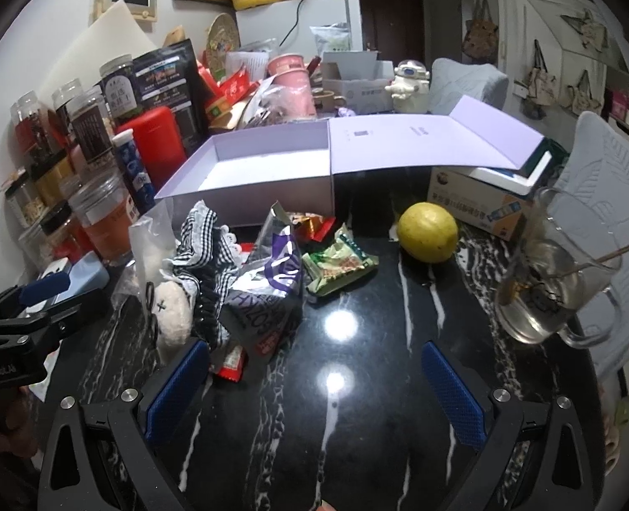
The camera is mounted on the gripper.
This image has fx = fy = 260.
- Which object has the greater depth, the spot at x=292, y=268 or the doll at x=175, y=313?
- The spot at x=292, y=268 lies farther out.
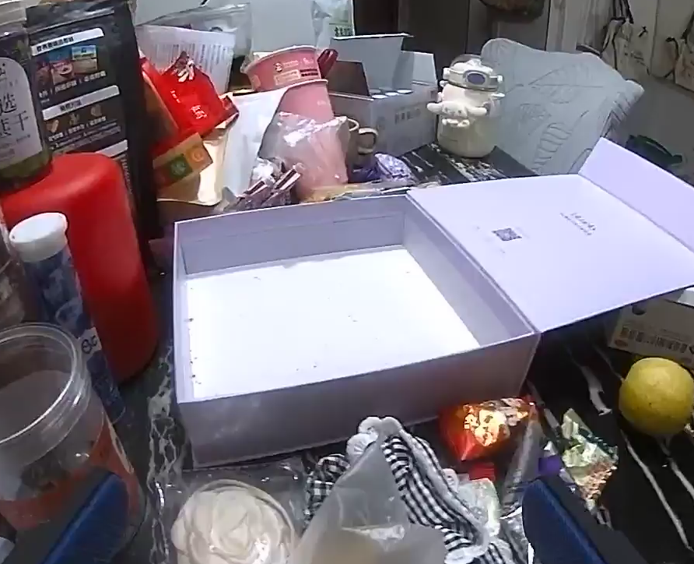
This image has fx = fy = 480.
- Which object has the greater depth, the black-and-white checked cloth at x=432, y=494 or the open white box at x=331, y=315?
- The open white box lies farther out.
